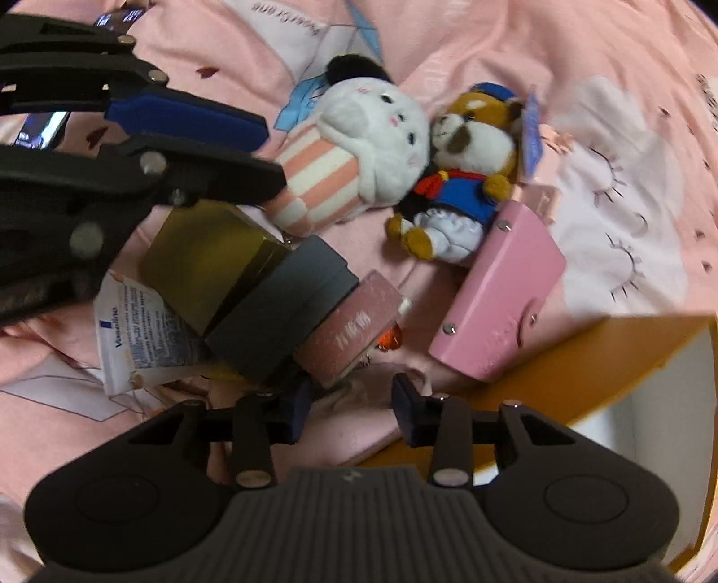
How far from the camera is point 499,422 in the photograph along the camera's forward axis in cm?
7.9

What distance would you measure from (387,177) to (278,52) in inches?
4.05

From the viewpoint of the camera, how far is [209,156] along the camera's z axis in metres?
0.070

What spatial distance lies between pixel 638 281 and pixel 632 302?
1.8cm

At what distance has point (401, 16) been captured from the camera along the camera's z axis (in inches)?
6.29

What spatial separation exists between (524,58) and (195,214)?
10.33 inches

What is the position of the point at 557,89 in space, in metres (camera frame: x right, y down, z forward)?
(0.154, -0.161, 0.183)

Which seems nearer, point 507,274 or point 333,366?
point 333,366

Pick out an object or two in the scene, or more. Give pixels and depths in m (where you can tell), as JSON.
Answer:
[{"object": "Vaseline tube", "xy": [139, 332]}, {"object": "pink case", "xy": [503, 296], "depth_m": 0.181}, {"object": "gold box", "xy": [207, 260], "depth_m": 0.149}, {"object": "grey box", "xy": [283, 310], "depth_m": 0.149}, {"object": "pink-brown box", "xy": [355, 332], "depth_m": 0.150}]

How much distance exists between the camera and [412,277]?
0.224 metres

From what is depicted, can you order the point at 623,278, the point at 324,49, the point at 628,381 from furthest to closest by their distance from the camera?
the point at 623,278, the point at 324,49, the point at 628,381

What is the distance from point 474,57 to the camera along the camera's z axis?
198 millimetres

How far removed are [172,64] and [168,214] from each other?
0.285ft

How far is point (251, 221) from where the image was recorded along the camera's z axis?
0.508 ft

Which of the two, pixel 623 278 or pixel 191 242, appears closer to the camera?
pixel 191 242

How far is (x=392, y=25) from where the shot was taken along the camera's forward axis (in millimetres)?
163

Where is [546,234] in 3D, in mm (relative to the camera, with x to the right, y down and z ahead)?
(117, -41, 179)

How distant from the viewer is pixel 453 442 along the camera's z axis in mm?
69
